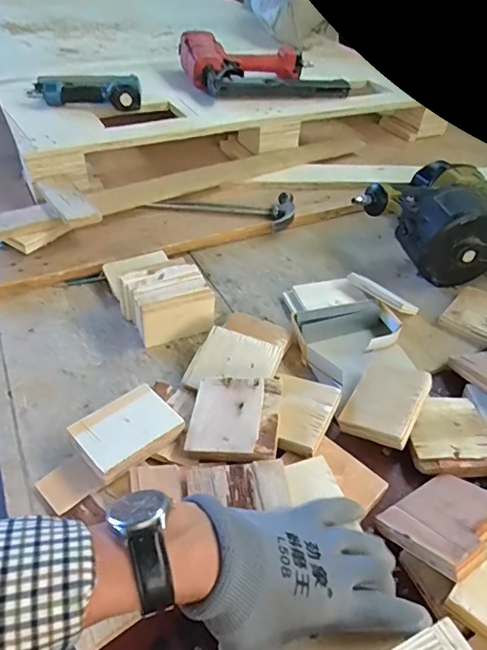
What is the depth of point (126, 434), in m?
0.458
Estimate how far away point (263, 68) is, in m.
0.972
